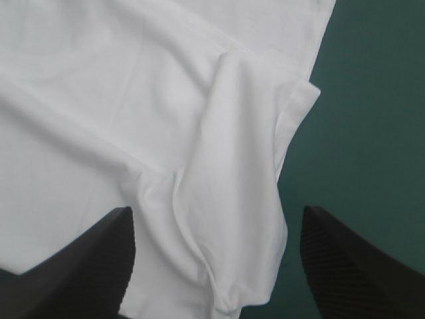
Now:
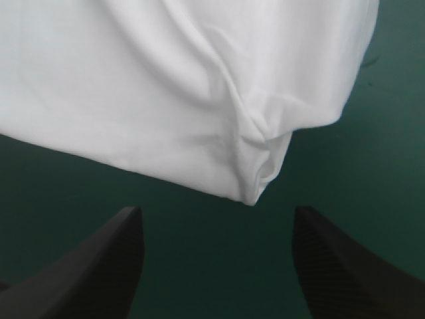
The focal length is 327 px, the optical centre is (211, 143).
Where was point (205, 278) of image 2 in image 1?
out of view
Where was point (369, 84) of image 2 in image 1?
[287, 280]
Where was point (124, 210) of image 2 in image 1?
on the gripper
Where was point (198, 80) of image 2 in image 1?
[192, 267]
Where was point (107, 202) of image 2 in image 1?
out of view
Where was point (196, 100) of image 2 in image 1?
[190, 278]
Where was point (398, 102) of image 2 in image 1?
[303, 293]
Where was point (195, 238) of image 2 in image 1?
out of view
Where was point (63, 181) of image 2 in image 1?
out of view
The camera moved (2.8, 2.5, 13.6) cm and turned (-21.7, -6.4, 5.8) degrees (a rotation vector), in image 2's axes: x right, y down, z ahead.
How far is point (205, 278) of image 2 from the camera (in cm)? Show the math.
Same point in image 1: out of view, so can't triangulate
Depth ~ 20.3 cm
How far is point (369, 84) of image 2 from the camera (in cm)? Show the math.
Same point in image 1: (287, 280)
Lens distortion: small
Corrected for the turn = (287, 280) rotated by (21.7, 6.4, -5.8) degrees = (327, 142)
Shift in y = 142 - 84 = 58 px
Pixels from centre = 142 - 143 = -1 px
Depth = (focal length * move down - pixels from centre * move ahead) / shift = (327 * 2.5 - (-1) * 13.6) / 58 = (817.5 - (-13.6)) / 58 = 831.1 / 58 = 14.3 cm
